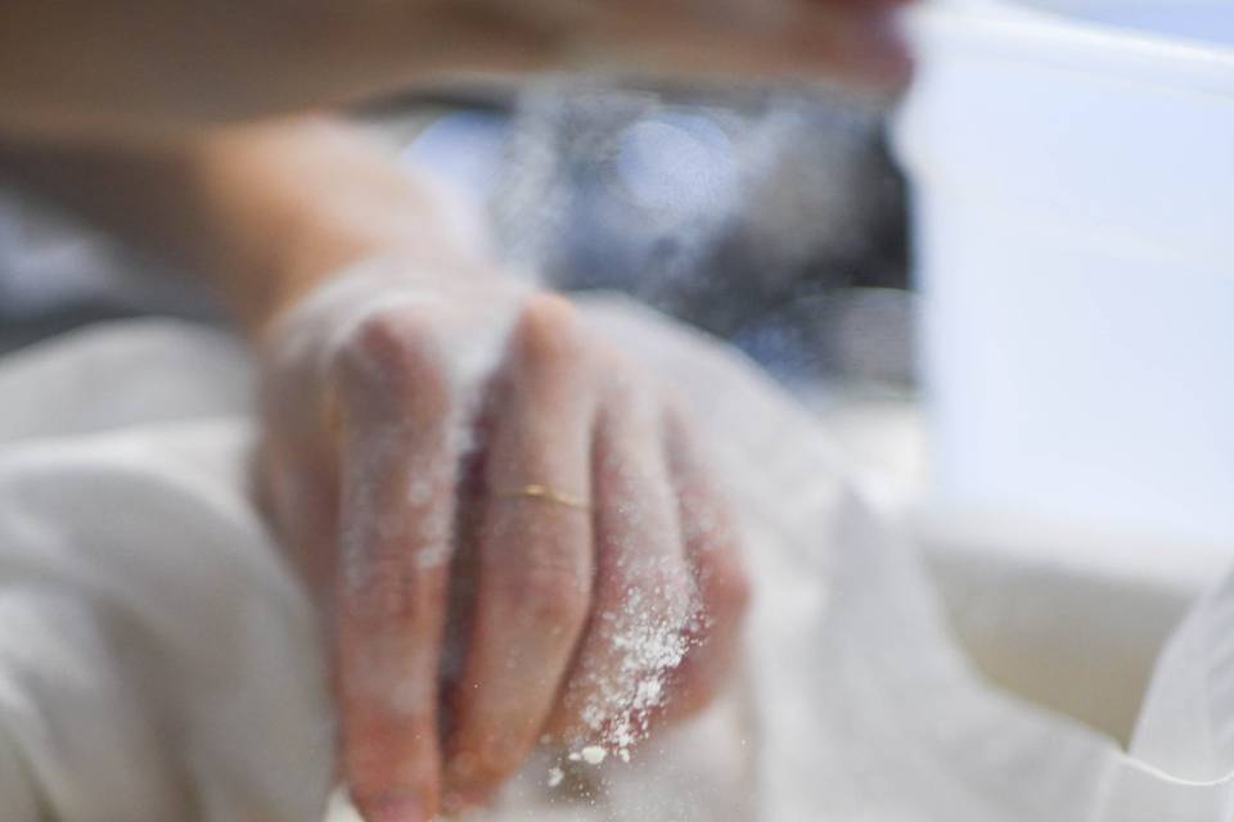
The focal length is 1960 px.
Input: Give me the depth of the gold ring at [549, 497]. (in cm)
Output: 37.3 centimeters.
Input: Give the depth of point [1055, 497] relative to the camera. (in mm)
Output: 527 millimeters.
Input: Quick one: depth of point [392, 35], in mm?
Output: 476 millimeters.
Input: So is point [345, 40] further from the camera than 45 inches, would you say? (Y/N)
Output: N.
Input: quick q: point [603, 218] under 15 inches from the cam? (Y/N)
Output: N.
